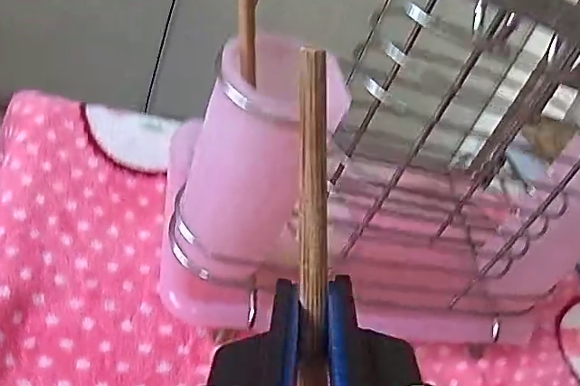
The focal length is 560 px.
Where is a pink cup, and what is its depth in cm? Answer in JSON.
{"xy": [241, 193], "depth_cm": 26.4}
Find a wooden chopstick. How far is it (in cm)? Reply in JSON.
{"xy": [311, 67], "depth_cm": 12.6}
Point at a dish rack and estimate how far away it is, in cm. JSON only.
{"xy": [452, 234], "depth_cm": 41.5}
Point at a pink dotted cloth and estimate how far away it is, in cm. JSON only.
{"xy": [65, 343], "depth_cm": 27.5}
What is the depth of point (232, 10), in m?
1.005
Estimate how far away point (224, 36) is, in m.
1.037
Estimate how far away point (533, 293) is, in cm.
35.8
